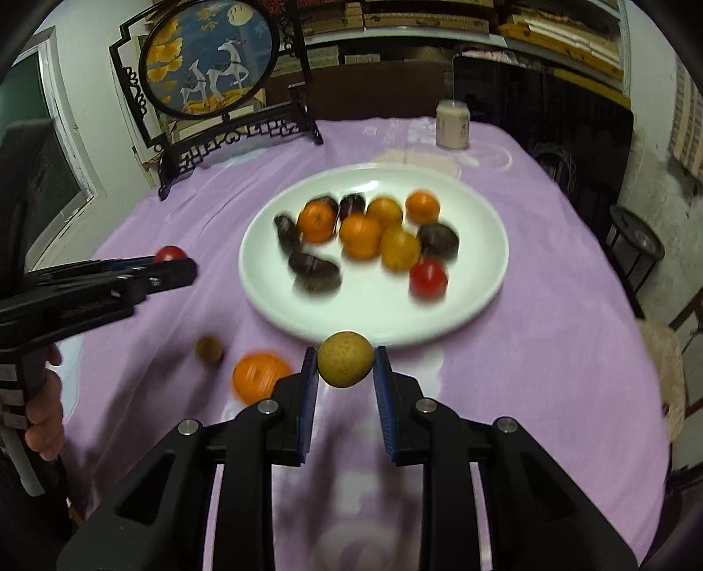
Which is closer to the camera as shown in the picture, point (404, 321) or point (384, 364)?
point (384, 364)

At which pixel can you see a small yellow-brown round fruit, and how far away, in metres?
(346, 359), 0.109 metres

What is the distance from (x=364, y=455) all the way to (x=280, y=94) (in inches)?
53.88

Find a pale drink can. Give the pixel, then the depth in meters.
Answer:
(452, 124), 0.393 meters

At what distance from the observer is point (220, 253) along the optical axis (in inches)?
11.70

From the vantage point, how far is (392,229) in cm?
23.0

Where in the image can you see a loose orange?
[260, 377]

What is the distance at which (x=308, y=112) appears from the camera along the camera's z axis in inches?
19.37

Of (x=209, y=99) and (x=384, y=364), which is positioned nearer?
(x=384, y=364)

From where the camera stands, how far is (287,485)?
0.455 feet

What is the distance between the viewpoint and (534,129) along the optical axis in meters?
1.66

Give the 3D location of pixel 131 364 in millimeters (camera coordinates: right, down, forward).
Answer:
(-226, 80, 204)

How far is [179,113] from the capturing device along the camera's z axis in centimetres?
40.7

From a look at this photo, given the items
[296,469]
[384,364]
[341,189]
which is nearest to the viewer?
[384,364]

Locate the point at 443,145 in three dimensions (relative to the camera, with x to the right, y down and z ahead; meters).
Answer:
(0.179, -0.266, 0.435)

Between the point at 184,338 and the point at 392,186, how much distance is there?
293mm

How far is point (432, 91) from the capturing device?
0.88 meters

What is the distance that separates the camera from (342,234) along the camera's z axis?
241 mm

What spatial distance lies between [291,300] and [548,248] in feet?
0.90

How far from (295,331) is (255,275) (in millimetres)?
81

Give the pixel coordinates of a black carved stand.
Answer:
(211,57)
